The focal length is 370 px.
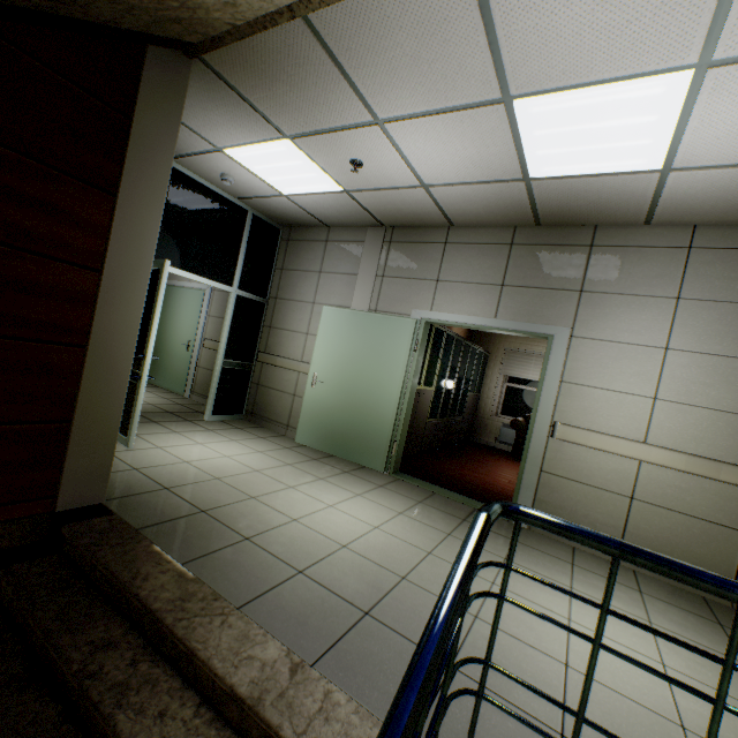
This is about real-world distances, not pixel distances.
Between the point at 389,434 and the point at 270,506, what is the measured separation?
6.49 feet

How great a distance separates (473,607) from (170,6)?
3.80 m

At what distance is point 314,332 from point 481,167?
3249 millimetres

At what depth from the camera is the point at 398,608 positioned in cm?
219

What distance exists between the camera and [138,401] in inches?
149

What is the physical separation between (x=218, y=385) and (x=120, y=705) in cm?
453

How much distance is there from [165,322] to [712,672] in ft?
28.6

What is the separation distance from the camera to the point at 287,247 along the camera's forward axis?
6098mm

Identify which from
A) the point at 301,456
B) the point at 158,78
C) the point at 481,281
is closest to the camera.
the point at 158,78

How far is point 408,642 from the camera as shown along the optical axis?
193 centimetres

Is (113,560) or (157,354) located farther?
(157,354)

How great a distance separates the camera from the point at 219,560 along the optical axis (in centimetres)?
228

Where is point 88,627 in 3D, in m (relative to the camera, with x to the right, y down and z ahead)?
(-1.38, 1.27, 1.82)

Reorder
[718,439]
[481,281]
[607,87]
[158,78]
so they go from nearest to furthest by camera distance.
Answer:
[607,87], [158,78], [718,439], [481,281]

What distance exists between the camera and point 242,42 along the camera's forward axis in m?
2.44

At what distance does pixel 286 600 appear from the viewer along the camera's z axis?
206 cm

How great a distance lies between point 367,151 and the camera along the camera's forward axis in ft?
11.2

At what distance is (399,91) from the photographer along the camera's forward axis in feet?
8.49

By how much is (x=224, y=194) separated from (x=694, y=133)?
5049mm

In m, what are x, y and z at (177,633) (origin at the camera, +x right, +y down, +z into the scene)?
(-0.88, 1.21, 1.69)

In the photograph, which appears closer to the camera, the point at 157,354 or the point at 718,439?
the point at 718,439

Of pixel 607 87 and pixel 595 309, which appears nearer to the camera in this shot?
pixel 607 87

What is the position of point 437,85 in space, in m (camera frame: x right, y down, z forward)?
(0.46, -1.89, 2.46)
